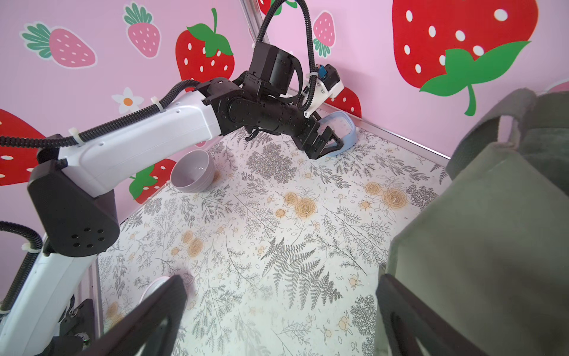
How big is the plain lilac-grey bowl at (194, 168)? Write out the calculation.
True span ≈ 11.1 cm
Edges: (178, 189), (209, 157)
Apparent span = √((209 − 178)² + (189 − 157)²) = 45 px
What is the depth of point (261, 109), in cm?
28.2
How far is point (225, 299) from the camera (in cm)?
37.7
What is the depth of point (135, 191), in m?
0.625
